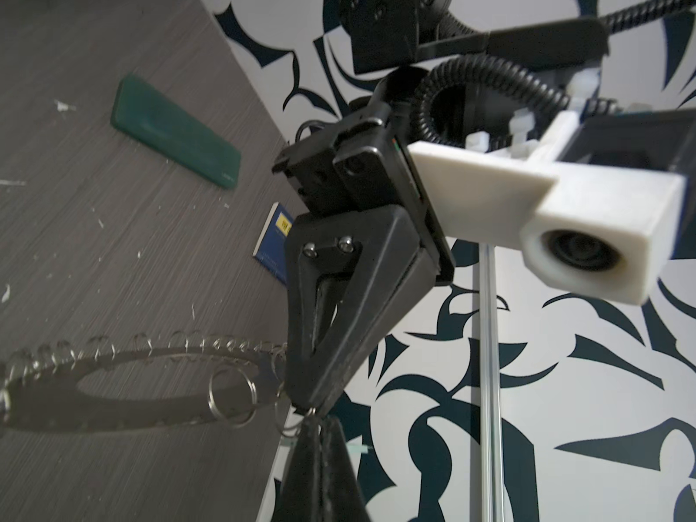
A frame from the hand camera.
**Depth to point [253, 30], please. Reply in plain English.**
Measured from the camera, point [253, 30] is 58.4cm away.

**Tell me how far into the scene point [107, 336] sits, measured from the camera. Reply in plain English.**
The range from the camera to point [107, 336] is 33.6cm.

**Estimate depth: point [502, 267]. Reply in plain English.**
Point [502, 267] is at a depth of 69.5cm.

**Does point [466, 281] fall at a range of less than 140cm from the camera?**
yep

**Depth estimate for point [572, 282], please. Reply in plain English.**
Point [572, 282] lies at roughly 10.5cm from the camera.

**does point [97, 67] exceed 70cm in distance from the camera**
nope

